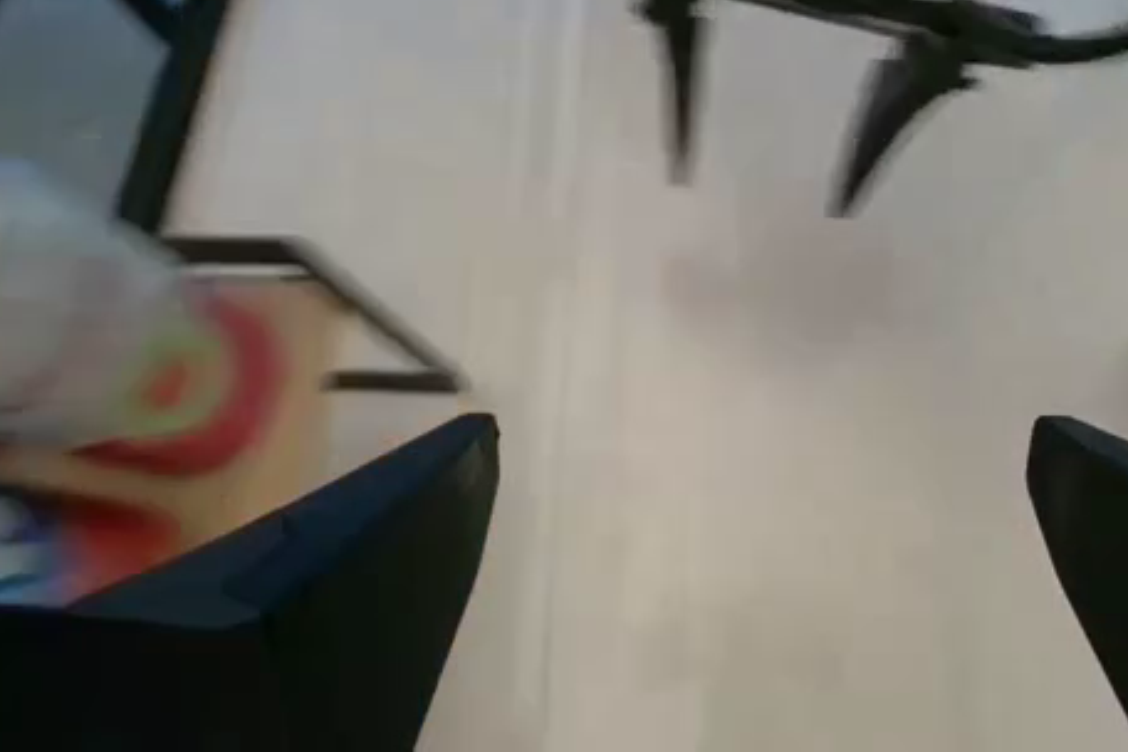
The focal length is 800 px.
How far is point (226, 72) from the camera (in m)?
0.526
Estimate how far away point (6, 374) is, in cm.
18.6
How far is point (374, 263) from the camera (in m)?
0.468
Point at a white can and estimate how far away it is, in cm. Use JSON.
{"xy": [25, 295], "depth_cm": 18.4}
